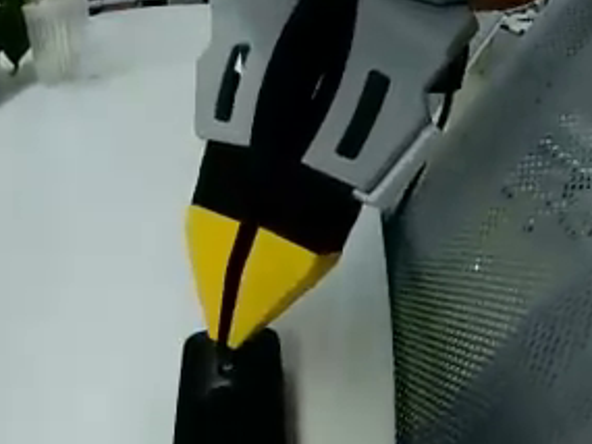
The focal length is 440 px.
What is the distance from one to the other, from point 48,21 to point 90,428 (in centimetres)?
50.3

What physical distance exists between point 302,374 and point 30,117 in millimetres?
418

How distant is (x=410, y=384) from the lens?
176 mm

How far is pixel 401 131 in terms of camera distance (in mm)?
127

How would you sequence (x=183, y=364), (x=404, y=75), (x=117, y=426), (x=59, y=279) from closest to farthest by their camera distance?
1. (x=404, y=75)
2. (x=117, y=426)
3. (x=183, y=364)
4. (x=59, y=279)

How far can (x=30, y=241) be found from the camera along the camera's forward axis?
23.2 centimetres

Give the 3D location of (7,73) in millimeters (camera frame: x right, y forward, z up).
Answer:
(-455, 599, 289)

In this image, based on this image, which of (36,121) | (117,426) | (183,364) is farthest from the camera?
(36,121)

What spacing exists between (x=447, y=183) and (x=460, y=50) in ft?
0.391

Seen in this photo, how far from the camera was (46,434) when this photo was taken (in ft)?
0.441

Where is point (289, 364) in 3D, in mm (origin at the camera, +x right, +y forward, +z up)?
(-2, 174, -58)

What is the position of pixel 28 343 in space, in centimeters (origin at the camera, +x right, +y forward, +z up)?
(-12.4, 17.0, -5.0)

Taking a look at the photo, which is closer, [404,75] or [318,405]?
[404,75]

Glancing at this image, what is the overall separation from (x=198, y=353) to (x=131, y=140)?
0.240 m

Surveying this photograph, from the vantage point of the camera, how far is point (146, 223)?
0.251 meters

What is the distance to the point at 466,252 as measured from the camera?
0.623ft

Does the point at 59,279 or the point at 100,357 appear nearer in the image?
the point at 100,357

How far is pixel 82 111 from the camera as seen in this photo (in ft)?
1.363

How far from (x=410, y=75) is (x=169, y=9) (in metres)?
1.184

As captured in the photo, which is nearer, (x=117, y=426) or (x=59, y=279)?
(x=117, y=426)

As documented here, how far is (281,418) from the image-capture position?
14.8 centimetres

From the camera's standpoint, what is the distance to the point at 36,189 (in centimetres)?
28.2

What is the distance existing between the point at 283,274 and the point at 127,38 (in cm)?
76.6
